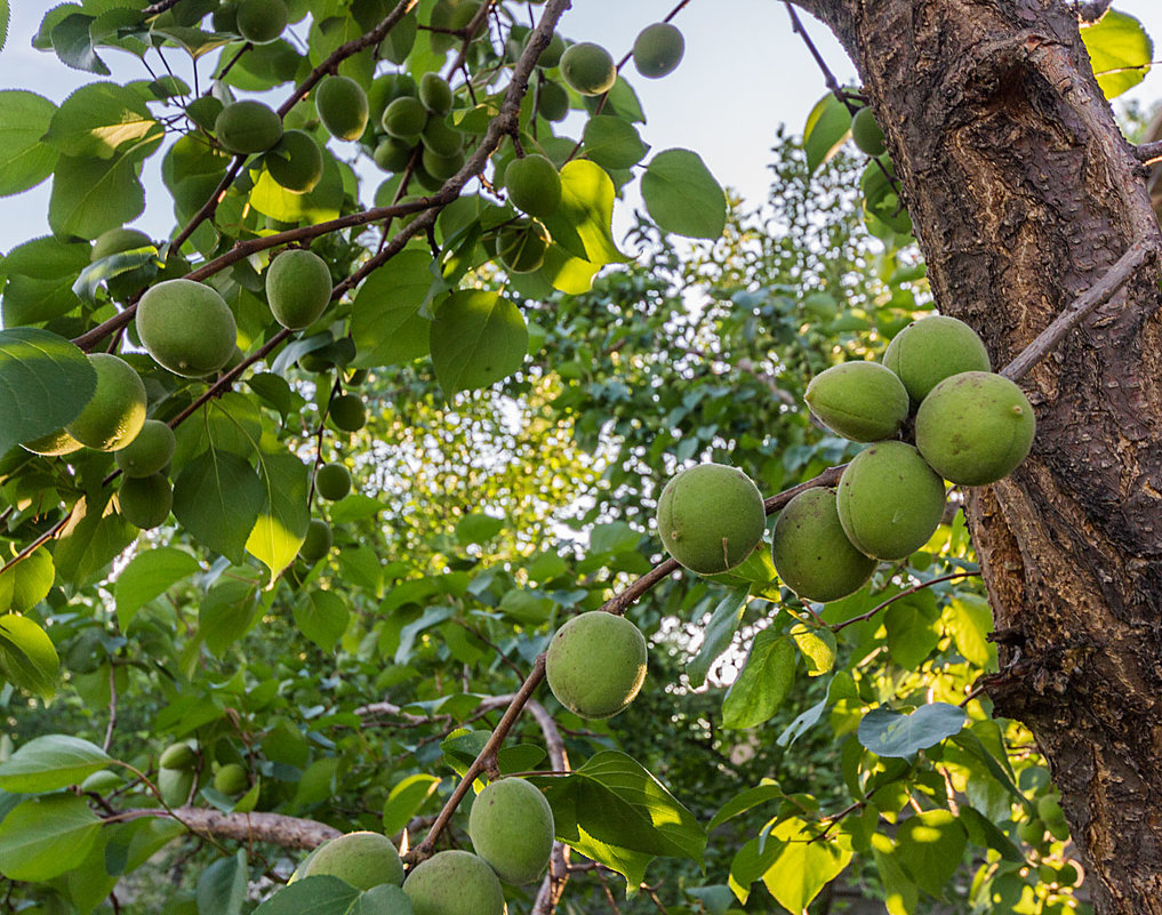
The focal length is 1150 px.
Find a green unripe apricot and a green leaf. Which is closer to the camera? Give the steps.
Green unripe apricot: at (975, 427), depth ≈ 34.7 cm
Green leaf: at (280, 512), depth ≈ 59.2 cm
Comparison: 34.7 < 59.2
Closer to the camera: green unripe apricot
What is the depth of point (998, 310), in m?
0.454
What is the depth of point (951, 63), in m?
0.472
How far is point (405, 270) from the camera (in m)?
0.620
